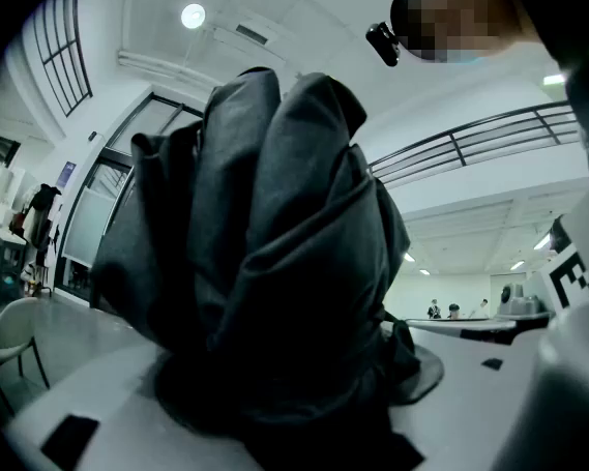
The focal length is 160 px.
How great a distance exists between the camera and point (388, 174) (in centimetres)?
233.9

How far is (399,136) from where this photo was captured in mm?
2315

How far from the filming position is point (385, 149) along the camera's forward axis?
99.60 inches

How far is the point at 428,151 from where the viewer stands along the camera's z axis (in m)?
1.77

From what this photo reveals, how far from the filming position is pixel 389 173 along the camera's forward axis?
2327 mm

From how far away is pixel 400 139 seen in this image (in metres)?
2.29

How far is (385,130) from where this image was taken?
8.542 feet
